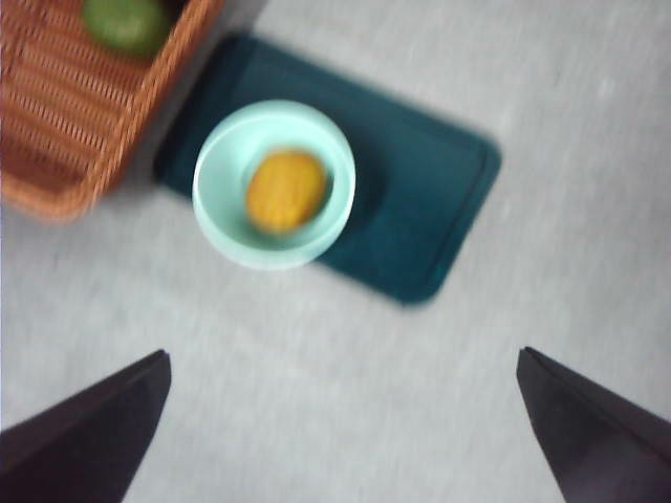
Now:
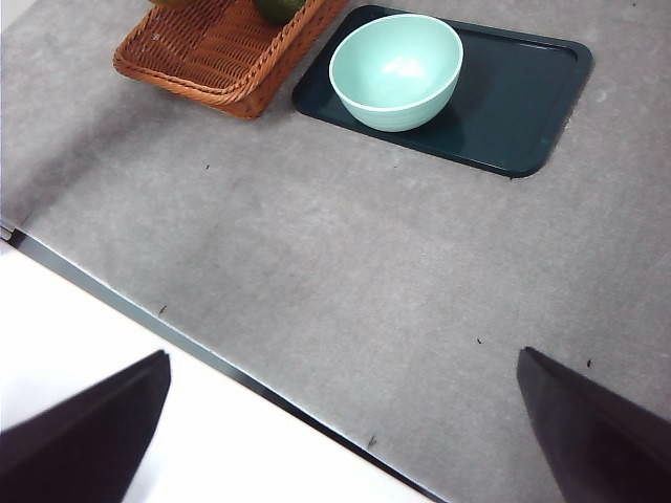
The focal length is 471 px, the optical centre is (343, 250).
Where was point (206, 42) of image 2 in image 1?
[30, 59]
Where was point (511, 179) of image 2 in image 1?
[403, 311]
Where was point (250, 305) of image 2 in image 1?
hidden
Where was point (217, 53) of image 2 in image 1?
[47, 82]
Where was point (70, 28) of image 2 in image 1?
out of view
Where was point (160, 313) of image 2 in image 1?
hidden
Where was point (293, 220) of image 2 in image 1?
[167, 345]
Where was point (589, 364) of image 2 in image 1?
out of view
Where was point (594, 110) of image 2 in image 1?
[495, 228]
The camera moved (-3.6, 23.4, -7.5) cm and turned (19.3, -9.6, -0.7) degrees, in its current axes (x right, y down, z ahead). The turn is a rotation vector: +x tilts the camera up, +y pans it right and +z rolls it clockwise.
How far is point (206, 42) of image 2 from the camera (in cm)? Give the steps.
In image 1: (30, 59)
Lens distortion: small
Without the rotation = (30, 59) rotated by (-19.3, 9.6, 0.7) degrees = (151, 233)
Parallax in y = 233 − 42 = 191 px
Pixels from centre = 233 − 250 = -17 px
Depth = (focal length × move down − pixels from centre × move ahead) / parallax = (471 × 23.4 − (-17) × (-7.5)) / 191 = (11021.4 − 127.5) / 191 = 10893.9 / 191 = 57.0 cm
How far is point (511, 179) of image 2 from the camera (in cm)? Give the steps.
In image 1: (403, 311)
Lens distortion: small
Without the rotation = (403, 311) rotated by (-19.3, 9.6, 0.7) degrees = (496, 495)
Parallax in y = 495 − 179 = 316 px
Pixels from centre = 495 − 250 = 245 px
Depth = (focal length × move down − pixels from centre × move ahead) / parallax = (471 × 23.4 − 245 × (-7.5)) / 316 = (11021.4 − (-1837.5)) / 316 = 12858.9 / 316 = 40.7 cm
